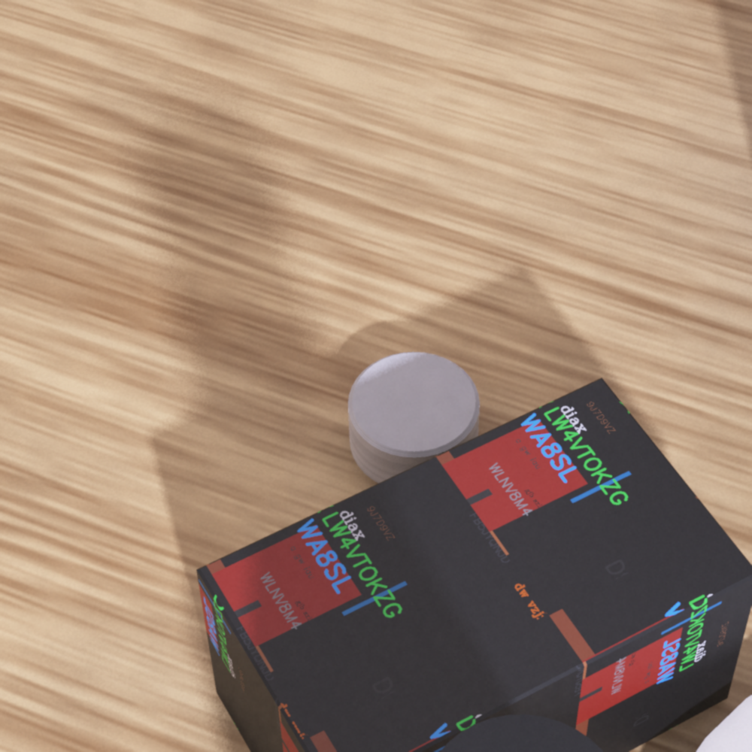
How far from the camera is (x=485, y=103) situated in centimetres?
70.1

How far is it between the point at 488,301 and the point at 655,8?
0.154 m

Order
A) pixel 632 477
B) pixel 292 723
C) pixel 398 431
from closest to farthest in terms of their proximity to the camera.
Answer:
pixel 292 723, pixel 632 477, pixel 398 431

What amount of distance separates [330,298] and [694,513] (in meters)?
0.176

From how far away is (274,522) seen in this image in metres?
0.595

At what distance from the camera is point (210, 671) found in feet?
1.853

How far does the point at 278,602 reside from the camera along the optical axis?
0.501m

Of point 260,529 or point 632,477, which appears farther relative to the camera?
point 260,529

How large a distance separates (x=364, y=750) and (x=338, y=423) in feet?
0.527

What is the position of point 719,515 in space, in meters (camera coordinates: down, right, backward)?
(0.042, 0.103, -0.594)

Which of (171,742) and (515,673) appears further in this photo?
(171,742)

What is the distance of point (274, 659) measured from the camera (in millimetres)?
491

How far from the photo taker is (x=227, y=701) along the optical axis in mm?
549

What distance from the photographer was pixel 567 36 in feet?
2.367

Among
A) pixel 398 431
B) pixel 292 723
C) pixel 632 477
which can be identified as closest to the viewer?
pixel 292 723

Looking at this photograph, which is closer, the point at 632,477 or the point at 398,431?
the point at 632,477

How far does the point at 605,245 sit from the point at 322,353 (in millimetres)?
104

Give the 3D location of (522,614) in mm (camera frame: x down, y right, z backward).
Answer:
(60, 37, -498)

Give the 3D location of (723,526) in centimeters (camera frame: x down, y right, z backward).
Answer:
(4.5, 10.4, -59.2)

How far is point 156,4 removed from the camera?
28.94 inches

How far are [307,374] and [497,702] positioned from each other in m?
0.175

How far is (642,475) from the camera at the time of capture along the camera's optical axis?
52.3 centimetres

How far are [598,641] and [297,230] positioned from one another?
8.80 inches
